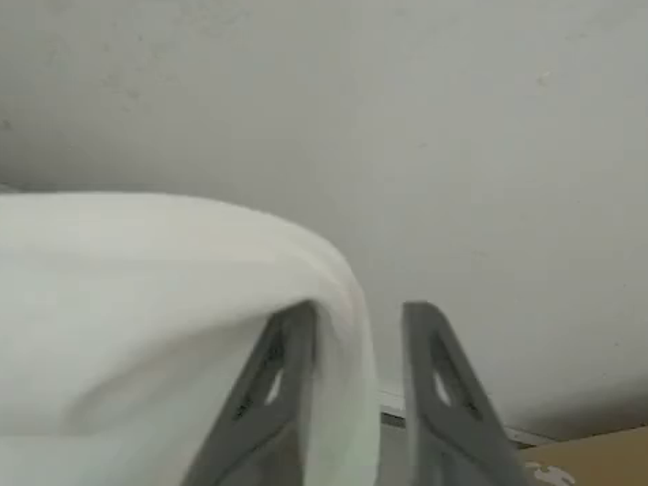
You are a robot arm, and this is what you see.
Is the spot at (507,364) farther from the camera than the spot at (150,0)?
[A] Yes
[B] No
[A]
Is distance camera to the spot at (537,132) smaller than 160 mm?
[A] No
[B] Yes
[A]
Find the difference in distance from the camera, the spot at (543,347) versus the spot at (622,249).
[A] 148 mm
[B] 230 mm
[A]
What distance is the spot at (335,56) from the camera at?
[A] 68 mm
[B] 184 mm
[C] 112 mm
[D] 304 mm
[D]
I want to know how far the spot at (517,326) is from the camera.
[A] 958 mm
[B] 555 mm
[B]
